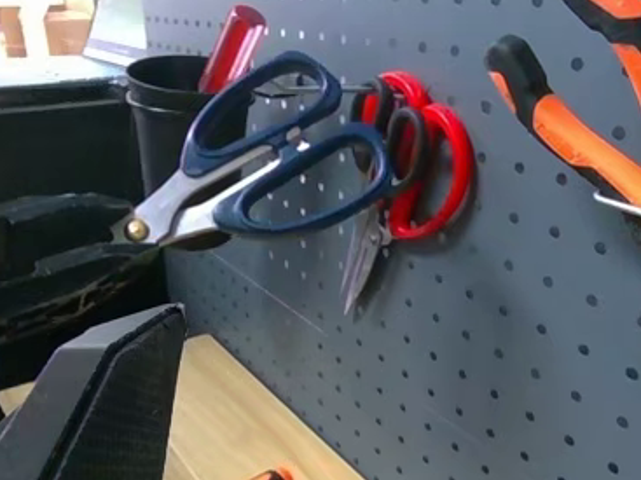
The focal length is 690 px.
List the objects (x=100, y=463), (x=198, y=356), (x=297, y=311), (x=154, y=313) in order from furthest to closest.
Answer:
(x=198, y=356) > (x=297, y=311) > (x=154, y=313) > (x=100, y=463)

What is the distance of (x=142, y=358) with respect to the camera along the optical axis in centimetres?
8.8

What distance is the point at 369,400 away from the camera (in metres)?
0.464

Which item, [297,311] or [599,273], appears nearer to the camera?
[599,273]

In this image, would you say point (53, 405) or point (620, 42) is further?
point (620, 42)

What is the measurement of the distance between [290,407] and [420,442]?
171 mm

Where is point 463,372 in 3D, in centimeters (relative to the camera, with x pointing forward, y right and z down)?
(37.1, 8.0, 7.4)

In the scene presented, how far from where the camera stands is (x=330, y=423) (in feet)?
1.695

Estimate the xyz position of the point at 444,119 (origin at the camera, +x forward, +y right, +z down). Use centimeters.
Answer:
(32.9, 6.1, -5.8)

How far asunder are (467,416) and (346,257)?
12.8cm

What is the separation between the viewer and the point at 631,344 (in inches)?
10.80

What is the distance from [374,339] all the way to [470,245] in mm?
125

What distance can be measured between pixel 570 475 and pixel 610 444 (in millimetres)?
33

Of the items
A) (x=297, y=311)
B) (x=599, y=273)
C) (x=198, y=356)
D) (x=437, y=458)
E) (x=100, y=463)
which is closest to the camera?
(x=100, y=463)

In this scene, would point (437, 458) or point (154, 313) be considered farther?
point (437, 458)

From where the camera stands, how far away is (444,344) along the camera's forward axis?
37.9 centimetres

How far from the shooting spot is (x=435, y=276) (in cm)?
37.0

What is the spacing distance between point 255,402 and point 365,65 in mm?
305

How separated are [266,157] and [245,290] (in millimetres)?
322

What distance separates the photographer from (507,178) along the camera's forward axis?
311 millimetres

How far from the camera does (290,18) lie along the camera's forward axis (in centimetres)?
44.9

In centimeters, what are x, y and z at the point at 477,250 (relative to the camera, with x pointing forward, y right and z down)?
(33.7, 7.9, 0.6)

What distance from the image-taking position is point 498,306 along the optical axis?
0.334 m
